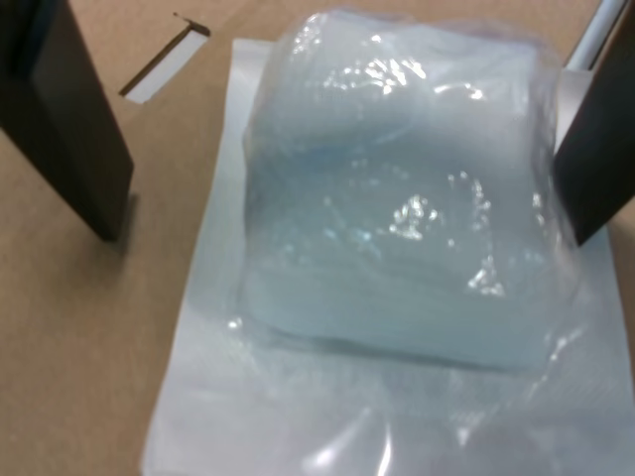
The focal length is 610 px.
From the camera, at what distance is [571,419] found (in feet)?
0.320

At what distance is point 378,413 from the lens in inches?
3.89

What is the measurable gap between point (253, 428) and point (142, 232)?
1.82 inches

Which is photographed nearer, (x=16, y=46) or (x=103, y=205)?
(x=16, y=46)

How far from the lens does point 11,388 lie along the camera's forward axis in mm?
108

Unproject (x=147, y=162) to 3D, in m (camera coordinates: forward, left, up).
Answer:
(0.132, 0.037, 0.016)

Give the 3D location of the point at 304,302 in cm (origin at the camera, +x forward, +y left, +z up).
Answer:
(10.5, 0.3, -1.1)

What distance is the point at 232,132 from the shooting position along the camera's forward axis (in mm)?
134

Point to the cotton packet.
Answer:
(397, 218)

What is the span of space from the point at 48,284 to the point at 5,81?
0.161 feet

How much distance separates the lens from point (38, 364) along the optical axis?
0.109 meters

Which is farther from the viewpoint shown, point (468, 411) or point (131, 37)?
point (131, 37)

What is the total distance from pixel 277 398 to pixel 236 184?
0.150 feet

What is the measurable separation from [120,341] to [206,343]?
0.053ft

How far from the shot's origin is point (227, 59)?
0.481 feet

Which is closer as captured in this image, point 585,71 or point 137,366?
point 137,366

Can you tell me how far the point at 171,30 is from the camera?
0.504 ft

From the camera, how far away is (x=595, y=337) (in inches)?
4.11
